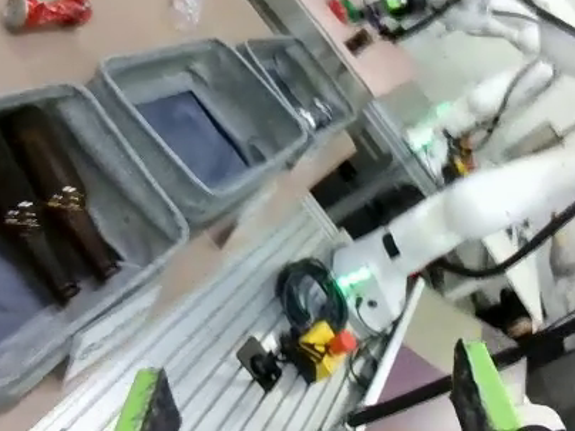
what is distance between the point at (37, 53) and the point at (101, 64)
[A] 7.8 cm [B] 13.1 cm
[B] 13.1 cm
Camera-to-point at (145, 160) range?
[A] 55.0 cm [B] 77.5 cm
[A] 55.0 cm
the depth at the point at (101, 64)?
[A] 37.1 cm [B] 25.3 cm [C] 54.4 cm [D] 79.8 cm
[C] 54.4 cm
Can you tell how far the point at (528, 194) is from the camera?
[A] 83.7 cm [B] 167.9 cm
[A] 83.7 cm
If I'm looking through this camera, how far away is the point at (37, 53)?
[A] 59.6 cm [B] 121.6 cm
[A] 59.6 cm
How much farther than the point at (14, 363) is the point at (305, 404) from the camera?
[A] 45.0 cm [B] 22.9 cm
[A] 45.0 cm
